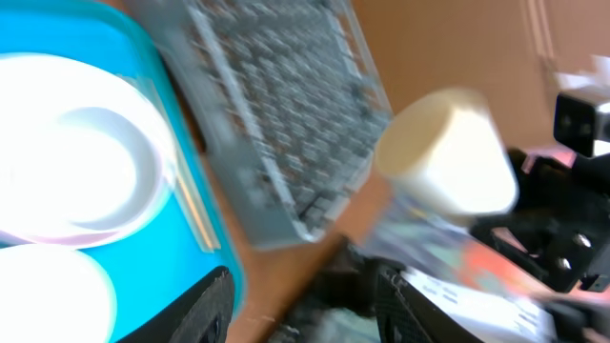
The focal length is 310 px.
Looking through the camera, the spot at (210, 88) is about 39 cm away.
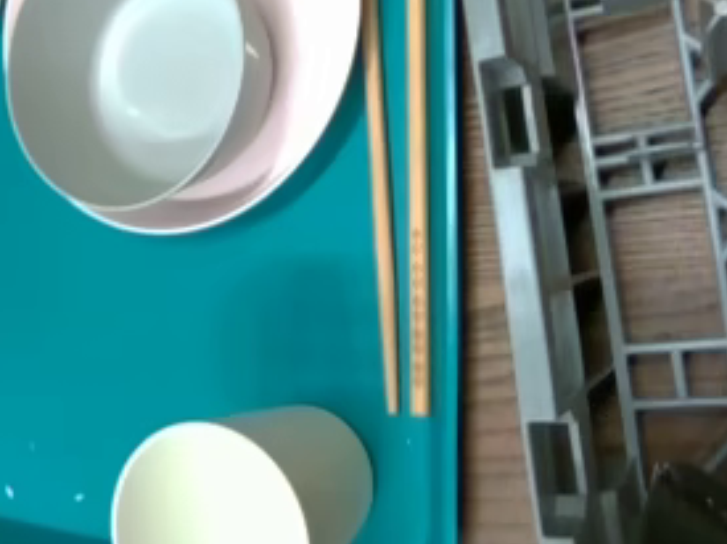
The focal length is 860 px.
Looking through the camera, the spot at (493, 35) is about 23 cm away.
